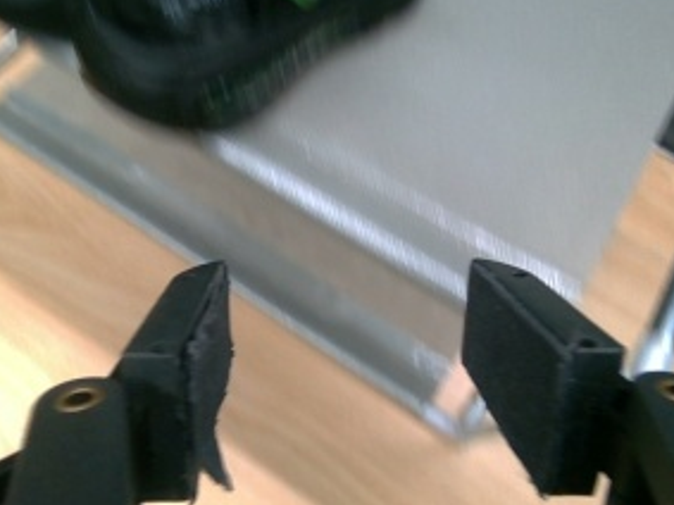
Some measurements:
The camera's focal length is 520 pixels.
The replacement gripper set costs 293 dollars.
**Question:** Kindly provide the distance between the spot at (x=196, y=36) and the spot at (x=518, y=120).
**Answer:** Approx. 0.128 meters.

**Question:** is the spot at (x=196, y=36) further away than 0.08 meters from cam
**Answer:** Yes.

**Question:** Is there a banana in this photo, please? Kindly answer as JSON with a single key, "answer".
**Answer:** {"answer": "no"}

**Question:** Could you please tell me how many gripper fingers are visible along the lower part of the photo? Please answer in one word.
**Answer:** Two

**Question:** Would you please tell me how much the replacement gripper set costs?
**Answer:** 293 dollars

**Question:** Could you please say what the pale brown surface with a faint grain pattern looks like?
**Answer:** A wooden surface

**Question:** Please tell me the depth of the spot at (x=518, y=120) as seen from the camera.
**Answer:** Approx. 0.212 meters.

